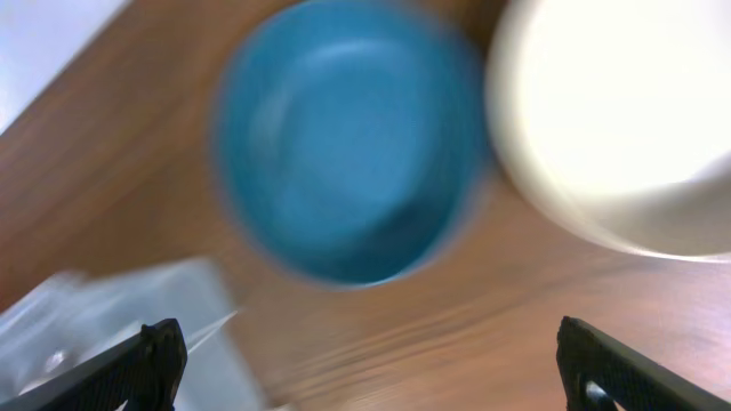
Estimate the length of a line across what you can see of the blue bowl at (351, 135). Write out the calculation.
Physical size ≈ 24.2 cm
Opposite edges: (215, 143), (486, 143)
Size in the image = 486 − 215 = 271 px
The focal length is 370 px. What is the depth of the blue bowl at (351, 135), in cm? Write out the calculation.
Depth = focal length × physical size ÷ size in the image = 370 × 24.2 ÷ 271 = 33.0 cm
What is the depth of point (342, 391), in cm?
34.4
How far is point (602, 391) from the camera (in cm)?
7.8
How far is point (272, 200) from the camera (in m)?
0.342
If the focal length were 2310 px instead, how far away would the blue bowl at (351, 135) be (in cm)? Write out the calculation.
Depth = focal length × physical size ÷ size in the image = 2310 × 24.2 ÷ 271 = 206.3 cm
